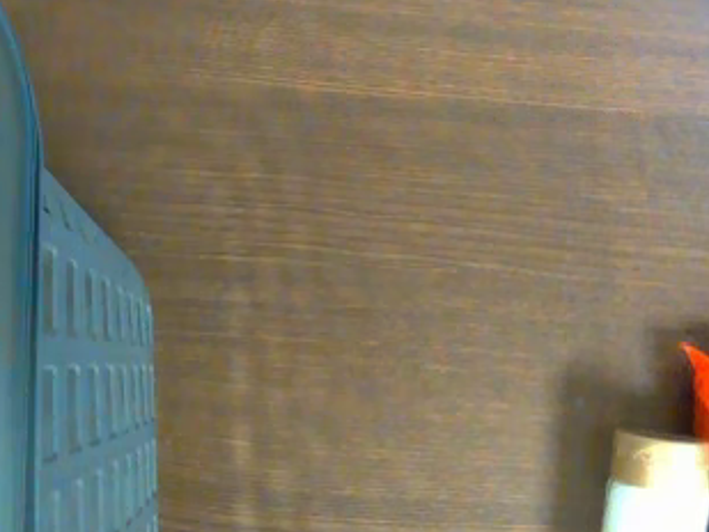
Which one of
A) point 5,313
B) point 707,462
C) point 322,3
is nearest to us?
point 5,313

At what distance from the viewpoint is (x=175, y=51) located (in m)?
0.457

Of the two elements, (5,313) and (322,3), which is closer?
(5,313)

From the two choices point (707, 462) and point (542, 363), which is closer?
point (707, 462)

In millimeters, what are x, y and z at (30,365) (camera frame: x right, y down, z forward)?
(-71, 22, 163)

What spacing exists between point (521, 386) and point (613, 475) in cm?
6.7

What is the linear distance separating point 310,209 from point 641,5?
24.2 cm

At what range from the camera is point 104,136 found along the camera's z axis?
450mm

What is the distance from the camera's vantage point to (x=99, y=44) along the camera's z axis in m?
0.459

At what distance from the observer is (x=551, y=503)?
1.373ft

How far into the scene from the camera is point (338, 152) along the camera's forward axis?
1.468ft

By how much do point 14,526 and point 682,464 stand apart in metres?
0.334

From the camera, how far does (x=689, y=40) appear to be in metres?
0.454

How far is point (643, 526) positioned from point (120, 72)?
394 millimetres

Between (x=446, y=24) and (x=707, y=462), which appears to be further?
(x=446, y=24)

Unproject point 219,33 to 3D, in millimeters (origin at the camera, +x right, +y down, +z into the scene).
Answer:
(-84, -145, 459)

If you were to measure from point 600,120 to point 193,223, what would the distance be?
25.2cm

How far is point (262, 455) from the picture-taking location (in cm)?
42.4

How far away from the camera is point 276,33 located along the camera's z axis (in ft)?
1.504

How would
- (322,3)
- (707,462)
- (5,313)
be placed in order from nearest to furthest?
(5,313), (707,462), (322,3)

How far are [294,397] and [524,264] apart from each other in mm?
153

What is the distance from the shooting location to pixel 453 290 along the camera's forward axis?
1.428ft

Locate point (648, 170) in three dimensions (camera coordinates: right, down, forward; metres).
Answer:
(0.175, -0.057, 0.444)
